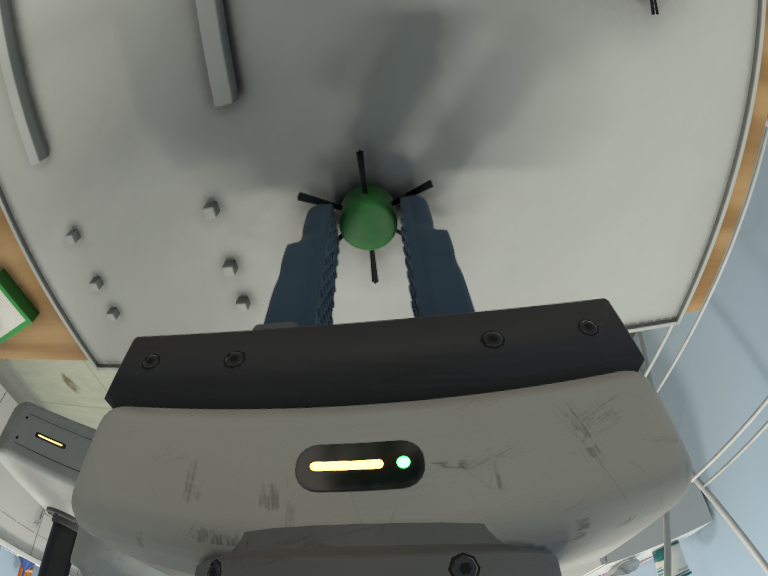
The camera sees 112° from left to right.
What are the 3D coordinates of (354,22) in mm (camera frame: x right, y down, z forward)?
(-11, -98, 122)

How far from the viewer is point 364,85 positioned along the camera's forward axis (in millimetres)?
137

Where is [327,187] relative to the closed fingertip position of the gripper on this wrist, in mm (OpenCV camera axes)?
(-18, -15, 2)

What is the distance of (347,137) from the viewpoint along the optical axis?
15.0 centimetres

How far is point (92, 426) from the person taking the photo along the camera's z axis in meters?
1.77

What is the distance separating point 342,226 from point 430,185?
39 mm

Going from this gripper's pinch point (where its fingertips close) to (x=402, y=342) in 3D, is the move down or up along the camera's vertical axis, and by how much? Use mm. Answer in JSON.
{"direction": "down", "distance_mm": 38}

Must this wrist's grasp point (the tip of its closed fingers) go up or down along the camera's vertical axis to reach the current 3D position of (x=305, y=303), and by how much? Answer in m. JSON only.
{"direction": "down", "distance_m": 0.032}

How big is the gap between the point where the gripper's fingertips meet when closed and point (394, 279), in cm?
4.3

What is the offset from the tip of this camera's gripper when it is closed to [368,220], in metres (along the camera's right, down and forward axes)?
(0.000, 0.001, -0.005)

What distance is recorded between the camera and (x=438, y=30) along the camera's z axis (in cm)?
12.4

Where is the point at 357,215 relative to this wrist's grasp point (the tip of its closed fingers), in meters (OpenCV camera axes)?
(-0.004, -0.001, -0.007)

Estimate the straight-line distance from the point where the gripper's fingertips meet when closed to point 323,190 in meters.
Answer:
0.02

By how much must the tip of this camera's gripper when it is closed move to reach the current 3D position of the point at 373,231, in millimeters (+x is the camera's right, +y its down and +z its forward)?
(2, 5, -2)

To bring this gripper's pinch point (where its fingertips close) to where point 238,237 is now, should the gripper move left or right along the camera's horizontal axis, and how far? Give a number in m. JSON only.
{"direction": "left", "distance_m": 0.063}

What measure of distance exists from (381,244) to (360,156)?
3.8 cm

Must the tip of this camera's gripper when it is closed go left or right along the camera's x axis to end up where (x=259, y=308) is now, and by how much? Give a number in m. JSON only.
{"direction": "left", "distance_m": 0.060}

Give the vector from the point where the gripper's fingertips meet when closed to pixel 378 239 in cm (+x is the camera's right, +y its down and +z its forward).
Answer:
(0.4, 0.8, 0.1)

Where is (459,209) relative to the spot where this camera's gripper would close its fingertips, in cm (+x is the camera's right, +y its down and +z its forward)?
(4.0, -0.8, 1.1)
